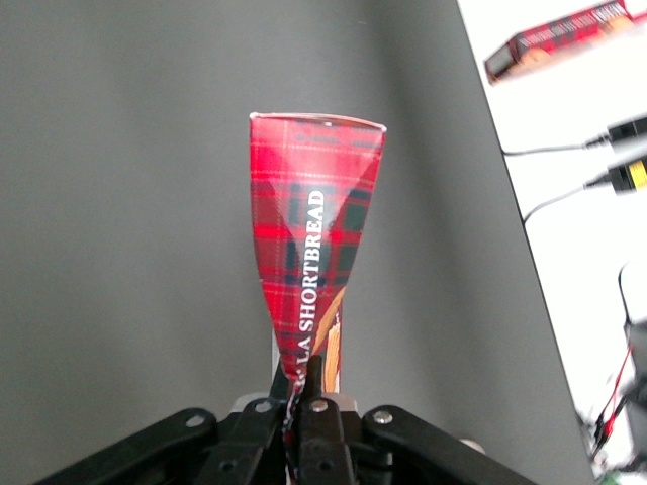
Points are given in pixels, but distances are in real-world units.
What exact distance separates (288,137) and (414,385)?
0.54m

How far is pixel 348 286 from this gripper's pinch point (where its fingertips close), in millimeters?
400

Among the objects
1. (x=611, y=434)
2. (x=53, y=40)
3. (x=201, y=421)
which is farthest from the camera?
(x=611, y=434)

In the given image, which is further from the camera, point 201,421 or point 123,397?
point 123,397

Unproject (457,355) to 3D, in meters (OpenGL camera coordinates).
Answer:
(0.193, -0.159, -0.578)

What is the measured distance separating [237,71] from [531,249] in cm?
49.0

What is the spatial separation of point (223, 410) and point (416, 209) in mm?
399

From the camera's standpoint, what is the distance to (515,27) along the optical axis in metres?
0.55

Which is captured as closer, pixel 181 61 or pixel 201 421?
pixel 201 421

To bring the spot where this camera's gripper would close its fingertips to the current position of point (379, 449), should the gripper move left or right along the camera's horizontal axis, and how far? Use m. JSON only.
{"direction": "right", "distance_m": 0.026}

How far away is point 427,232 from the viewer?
1.846 ft

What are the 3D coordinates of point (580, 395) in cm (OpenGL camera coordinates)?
(38.8, -22.6, -59.5)

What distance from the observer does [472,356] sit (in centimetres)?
58.0

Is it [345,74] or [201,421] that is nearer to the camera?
[201,421]

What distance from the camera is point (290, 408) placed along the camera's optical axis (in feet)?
0.39

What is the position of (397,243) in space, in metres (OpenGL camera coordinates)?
(0.102, 0.007, -0.561)

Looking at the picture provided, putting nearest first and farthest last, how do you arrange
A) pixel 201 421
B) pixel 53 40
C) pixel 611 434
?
pixel 201 421, pixel 53 40, pixel 611 434

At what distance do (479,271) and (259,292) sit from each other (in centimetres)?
32.0

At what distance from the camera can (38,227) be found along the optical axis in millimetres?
529

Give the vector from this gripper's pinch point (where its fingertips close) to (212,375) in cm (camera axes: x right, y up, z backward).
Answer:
(-15.0, -13.0, -39.3)

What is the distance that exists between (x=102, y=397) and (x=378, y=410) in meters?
0.57

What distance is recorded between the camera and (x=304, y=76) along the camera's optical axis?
0.54 m

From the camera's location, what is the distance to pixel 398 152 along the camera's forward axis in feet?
1.81

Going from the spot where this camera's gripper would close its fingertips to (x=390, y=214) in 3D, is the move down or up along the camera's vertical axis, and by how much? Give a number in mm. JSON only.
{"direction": "up", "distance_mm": 99}

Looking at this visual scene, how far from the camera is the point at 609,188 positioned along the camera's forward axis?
22.67 inches

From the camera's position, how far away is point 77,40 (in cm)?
51.6

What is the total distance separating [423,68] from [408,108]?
0.06m
